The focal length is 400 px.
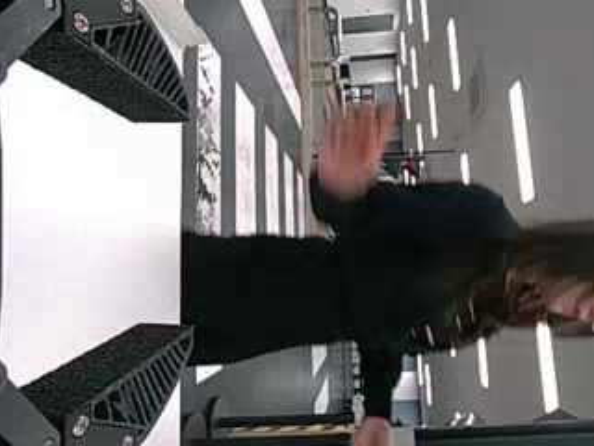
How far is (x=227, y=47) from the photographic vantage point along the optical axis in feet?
10.783

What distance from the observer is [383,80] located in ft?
42.628

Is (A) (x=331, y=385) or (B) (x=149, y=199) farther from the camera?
(A) (x=331, y=385)

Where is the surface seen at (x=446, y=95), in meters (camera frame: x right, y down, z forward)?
(2.844, -2.423, 7.392)

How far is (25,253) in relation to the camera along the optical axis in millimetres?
370

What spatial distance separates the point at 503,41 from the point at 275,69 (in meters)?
2.697

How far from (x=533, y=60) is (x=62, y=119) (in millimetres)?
4352

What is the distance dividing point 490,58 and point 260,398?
4770 millimetres

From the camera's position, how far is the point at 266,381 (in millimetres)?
3845

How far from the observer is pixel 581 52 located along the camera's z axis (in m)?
2.796

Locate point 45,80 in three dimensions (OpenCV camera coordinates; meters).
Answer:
(-0.236, -0.135, 0.405)

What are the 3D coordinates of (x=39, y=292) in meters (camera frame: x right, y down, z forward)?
(-0.227, 0.062, 0.382)

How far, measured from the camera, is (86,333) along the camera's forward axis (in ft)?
1.430

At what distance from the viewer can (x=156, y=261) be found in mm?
577

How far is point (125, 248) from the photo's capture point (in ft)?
1.672

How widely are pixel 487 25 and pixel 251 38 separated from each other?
10.296 feet

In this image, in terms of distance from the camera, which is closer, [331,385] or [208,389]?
[208,389]

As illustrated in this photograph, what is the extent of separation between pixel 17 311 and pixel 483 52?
600.3 cm

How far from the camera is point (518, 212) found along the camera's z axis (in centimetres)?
415.5

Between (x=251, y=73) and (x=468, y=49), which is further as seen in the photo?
(x=468, y=49)

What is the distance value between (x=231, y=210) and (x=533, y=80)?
3.114m

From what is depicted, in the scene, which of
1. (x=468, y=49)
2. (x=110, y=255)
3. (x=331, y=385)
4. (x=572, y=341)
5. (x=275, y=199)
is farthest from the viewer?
(x=331, y=385)

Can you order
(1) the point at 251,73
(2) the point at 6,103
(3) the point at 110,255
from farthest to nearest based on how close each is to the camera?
(1) the point at 251,73
(3) the point at 110,255
(2) the point at 6,103
